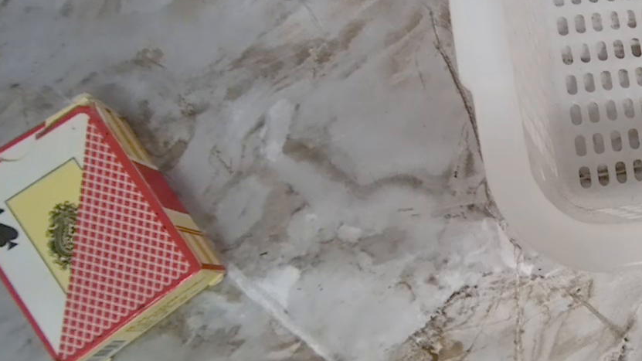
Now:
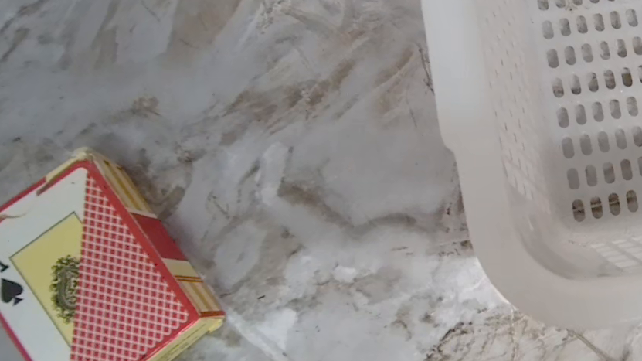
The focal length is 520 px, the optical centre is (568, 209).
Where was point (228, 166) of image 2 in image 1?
[232, 121]
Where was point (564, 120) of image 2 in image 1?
[572, 88]
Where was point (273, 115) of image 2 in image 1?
[280, 72]
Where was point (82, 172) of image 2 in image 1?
[83, 118]
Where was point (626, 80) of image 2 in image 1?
[636, 50]
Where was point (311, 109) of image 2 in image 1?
[319, 67]
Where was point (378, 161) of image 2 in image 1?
[385, 122]
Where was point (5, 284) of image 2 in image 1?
[0, 228]
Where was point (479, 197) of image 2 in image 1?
[497, 138]
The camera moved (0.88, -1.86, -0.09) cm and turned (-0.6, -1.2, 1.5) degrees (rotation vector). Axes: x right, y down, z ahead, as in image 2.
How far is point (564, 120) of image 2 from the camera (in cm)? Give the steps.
In image 1: (572, 88)
Lens distortion: small, but non-square pixels can throw off triangulation
Depth ≈ 27.2 cm
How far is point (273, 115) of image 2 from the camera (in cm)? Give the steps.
In image 1: (280, 72)
Lens distortion: small, but non-square pixels can throw off triangulation
Depth ≈ 26.3 cm
